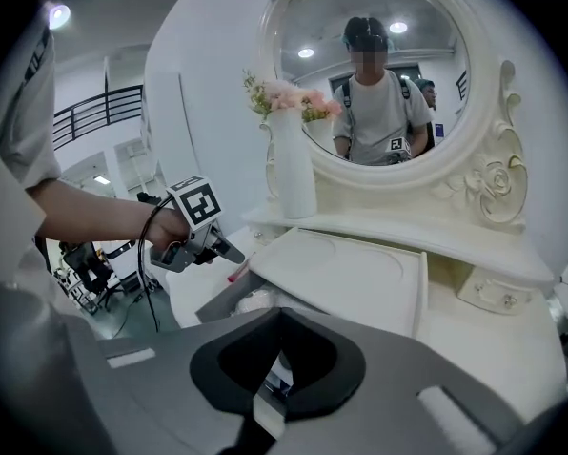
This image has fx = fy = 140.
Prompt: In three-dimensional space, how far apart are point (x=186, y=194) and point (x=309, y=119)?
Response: 38.2 centimetres.

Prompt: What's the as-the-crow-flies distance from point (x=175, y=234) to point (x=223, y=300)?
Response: 13.4 centimetres.

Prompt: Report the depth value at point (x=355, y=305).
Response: 13.2 centimetres.

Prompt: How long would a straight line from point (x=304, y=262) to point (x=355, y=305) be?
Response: 9.9 centimetres.

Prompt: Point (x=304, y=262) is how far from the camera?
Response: 21.6 centimetres.

